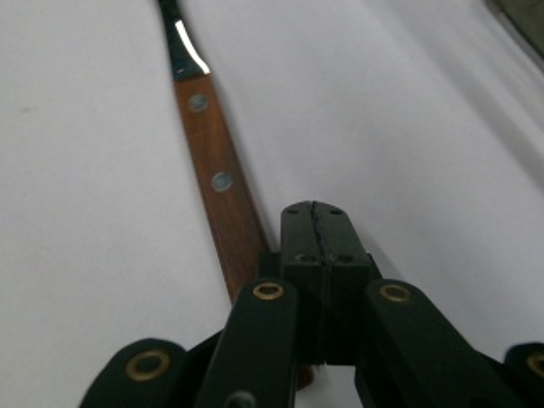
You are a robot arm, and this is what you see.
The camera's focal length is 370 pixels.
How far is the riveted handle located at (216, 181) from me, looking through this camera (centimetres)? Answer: The riveted handle located at (216, 181) sits about 11 cm away.
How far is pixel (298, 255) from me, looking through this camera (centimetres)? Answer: Pixel (298, 255) sits about 8 cm away.
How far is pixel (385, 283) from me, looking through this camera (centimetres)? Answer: Pixel (385, 283) sits about 7 cm away.
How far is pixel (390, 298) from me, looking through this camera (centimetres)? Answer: Pixel (390, 298) sits about 7 cm away.
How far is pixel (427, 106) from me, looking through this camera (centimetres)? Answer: Pixel (427, 106) sits about 12 cm away.
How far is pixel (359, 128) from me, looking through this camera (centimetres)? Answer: Pixel (359, 128) sits about 12 cm away.
